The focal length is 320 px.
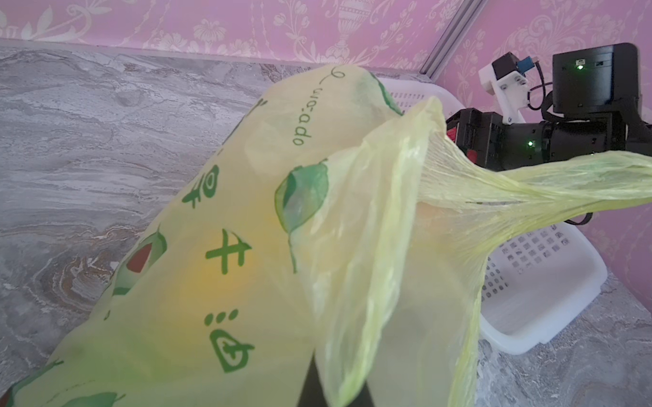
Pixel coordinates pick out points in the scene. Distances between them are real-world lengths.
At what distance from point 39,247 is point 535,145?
1.597 ft

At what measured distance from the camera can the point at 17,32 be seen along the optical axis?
0.411 meters

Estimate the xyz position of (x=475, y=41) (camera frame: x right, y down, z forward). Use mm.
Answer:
(378, -382, 765)

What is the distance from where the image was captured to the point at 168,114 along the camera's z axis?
1.372 feet

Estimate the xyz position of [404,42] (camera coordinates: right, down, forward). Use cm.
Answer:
(19.4, -37.2, 75.3)

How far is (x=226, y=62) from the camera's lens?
1.735ft

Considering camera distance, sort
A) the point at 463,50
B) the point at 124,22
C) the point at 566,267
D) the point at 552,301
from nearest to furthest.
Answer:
1. the point at 552,301
2. the point at 566,267
3. the point at 124,22
4. the point at 463,50

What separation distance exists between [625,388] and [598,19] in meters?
0.588

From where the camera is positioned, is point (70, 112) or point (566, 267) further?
point (566, 267)

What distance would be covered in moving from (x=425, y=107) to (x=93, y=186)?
34.2 centimetres

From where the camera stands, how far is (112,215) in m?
0.320

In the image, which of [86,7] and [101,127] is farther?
[86,7]

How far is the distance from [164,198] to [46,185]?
100 millimetres

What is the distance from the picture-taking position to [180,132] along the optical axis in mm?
408

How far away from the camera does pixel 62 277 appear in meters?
0.278

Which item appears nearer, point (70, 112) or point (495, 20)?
point (70, 112)

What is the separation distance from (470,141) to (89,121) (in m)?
0.443

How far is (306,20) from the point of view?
1.918 ft

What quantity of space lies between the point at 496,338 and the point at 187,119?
0.412m

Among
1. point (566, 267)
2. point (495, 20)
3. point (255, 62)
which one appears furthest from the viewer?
point (495, 20)

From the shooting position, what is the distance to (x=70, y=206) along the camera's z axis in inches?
12.26

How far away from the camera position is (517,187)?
0.130m

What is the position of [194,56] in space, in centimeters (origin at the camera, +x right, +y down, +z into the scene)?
(-21.3, -22.5, 51.1)
